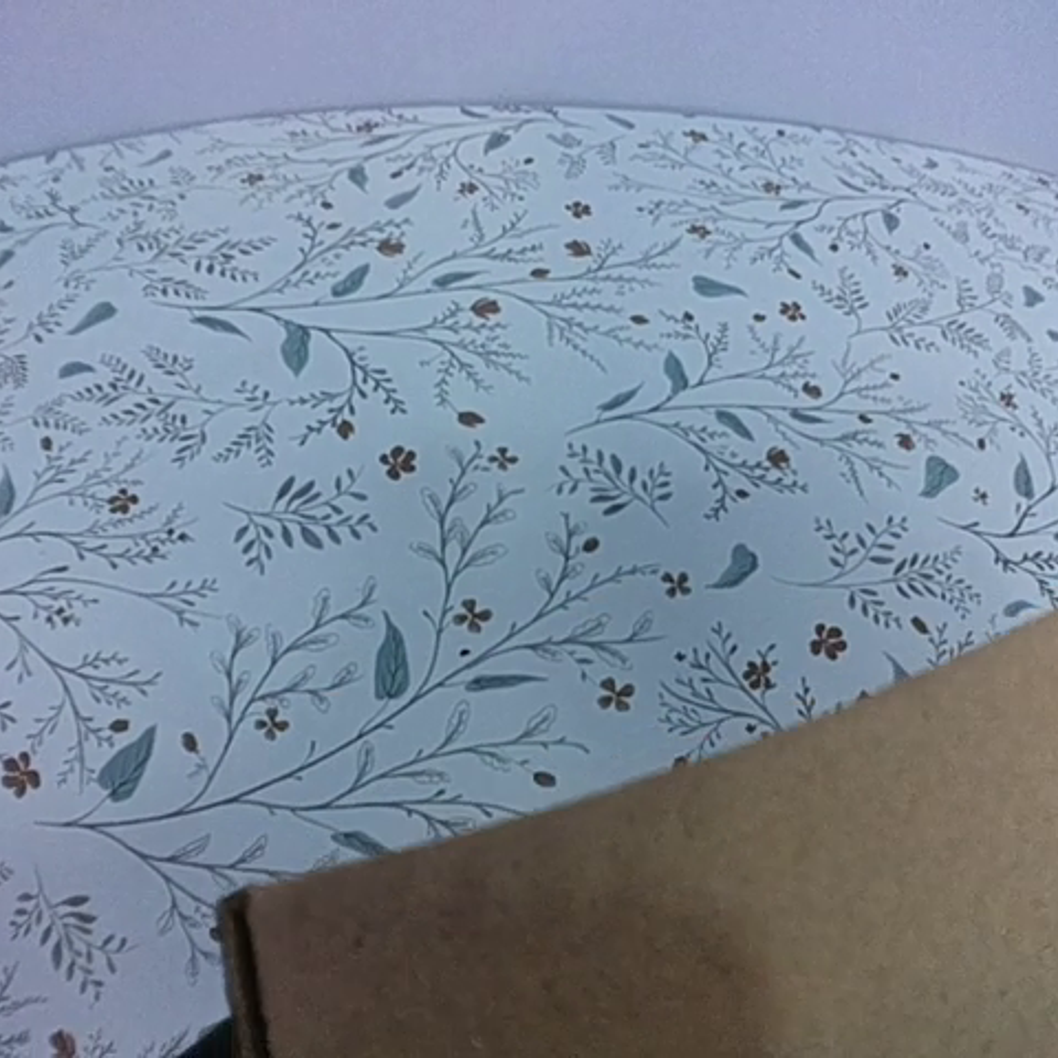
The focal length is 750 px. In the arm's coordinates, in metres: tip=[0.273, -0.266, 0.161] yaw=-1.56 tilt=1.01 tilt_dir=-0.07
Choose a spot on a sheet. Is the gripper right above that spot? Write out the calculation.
Sheet: at (378, 483)
Spot straight below the gripper: (516, 929)
Offset right in the image ≈ -0.066 m
Offset up in the image ≈ 0.175 m
Image right, in the arm's axes = (cos(yaw), sin(yaw)) = (cos(-1.56), sin(-1.56)) = (0.011, -1.000)
Image up, in the arm's axes = (-sin(yaw), cos(yaw)) = (1.000, 0.011)
Move = offset right · image right + offset up · image up = -0.066 · (0.011, -1.000) + 0.175 · (1.000, 0.011) = (0.174, 0.068) m
Goal = tip + move = (0.273, -0.266) + (0.174, 0.068) = (0.447, -0.198) m
Length of the move = √(0.174² + 0.068²) = 0.187 m
Lined up (within 0.02 m)? 0.187 ≥ 0.02, so no
